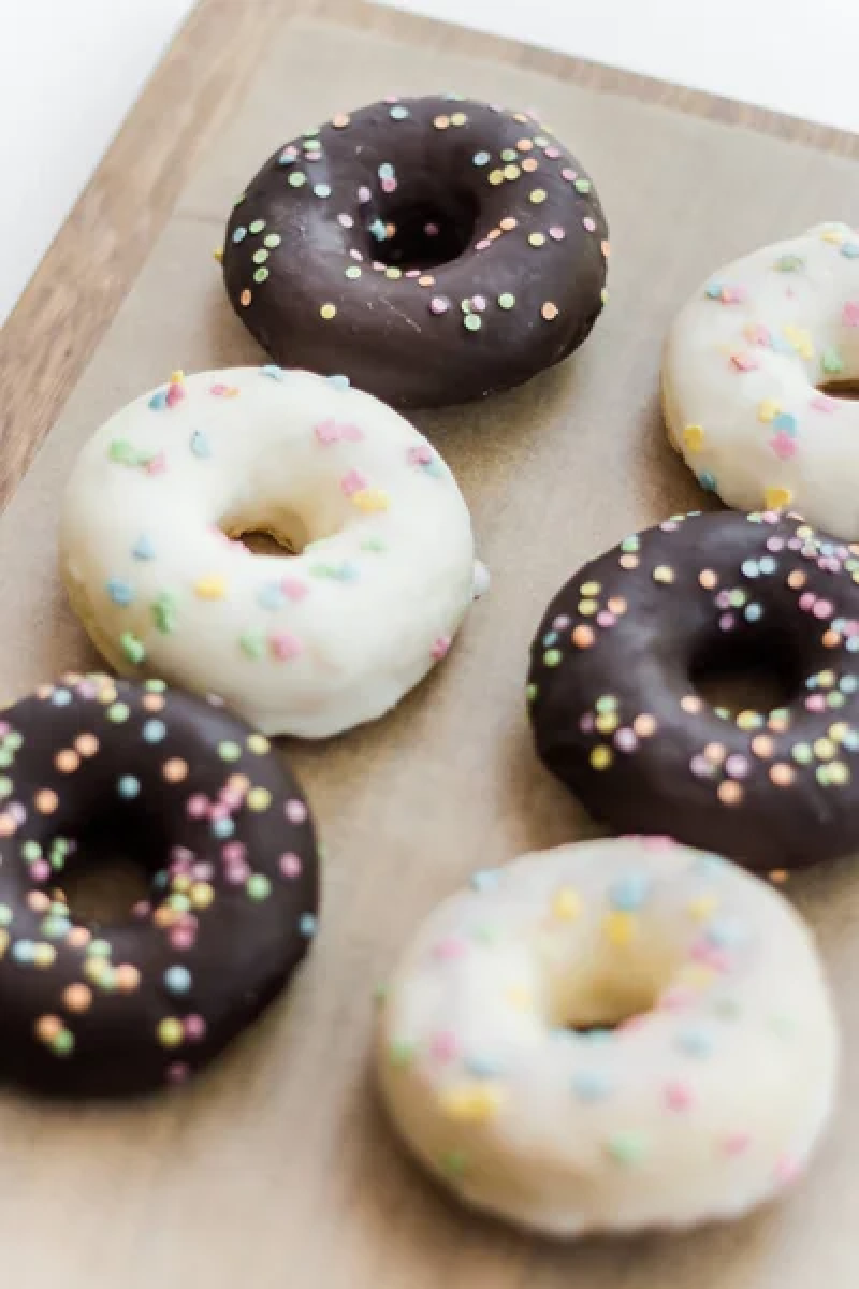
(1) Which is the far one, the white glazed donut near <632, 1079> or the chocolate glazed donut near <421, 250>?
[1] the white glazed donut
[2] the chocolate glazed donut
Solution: 2
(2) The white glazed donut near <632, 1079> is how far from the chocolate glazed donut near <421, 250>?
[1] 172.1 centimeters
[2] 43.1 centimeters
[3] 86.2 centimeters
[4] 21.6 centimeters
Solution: 4
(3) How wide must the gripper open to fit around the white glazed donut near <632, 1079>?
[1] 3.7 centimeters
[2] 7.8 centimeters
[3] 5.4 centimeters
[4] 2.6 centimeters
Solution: 2
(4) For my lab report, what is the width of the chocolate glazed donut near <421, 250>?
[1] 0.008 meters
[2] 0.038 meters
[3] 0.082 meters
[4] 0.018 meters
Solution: 3
